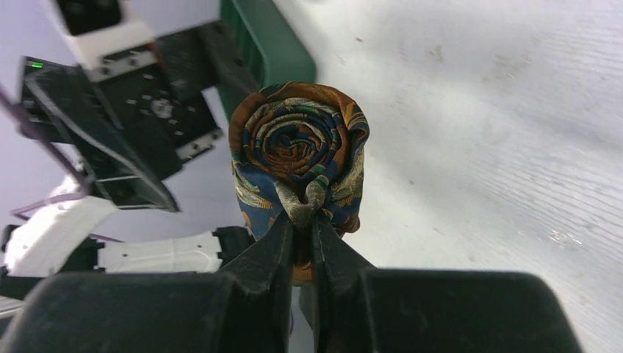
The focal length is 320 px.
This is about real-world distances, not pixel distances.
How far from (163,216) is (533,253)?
84.1cm

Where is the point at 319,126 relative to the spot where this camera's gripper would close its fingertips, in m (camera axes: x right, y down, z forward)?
(0.008, -0.042, 0.001)

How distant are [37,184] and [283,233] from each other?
0.814 metres

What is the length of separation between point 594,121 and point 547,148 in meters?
0.031

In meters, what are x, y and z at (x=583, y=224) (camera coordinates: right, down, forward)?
(0.178, 0.031, 0.204)

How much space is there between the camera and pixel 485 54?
0.249 meters

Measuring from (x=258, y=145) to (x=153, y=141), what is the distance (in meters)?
0.143

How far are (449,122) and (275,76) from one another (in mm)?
255

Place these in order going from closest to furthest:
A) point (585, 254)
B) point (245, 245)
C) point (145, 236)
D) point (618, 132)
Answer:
point (618, 132) → point (585, 254) → point (245, 245) → point (145, 236)

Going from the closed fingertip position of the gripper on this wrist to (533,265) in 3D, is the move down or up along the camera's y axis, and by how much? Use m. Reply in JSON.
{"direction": "down", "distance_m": 0.048}

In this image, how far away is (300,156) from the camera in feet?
0.471

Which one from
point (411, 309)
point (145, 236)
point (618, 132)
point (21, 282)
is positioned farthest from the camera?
point (145, 236)

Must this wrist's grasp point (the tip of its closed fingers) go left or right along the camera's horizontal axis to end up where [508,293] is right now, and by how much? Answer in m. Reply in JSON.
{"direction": "right", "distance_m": 0.023}

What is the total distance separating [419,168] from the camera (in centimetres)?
32.5

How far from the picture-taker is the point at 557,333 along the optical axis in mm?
30

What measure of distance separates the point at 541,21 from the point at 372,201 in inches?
9.69

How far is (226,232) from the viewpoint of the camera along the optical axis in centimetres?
62.3

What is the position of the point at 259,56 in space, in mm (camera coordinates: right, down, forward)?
(-89, -215, 572)

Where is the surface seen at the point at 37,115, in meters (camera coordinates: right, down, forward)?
(-0.227, -0.051, 0.263)

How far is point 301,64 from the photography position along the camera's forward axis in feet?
1.525

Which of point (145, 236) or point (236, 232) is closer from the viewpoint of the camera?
point (236, 232)

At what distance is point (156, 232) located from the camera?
0.868 metres

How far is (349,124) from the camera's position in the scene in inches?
5.68

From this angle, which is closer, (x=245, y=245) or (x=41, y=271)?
(x=41, y=271)

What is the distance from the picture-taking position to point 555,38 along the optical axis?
0.206 metres

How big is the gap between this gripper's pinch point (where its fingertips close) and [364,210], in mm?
282
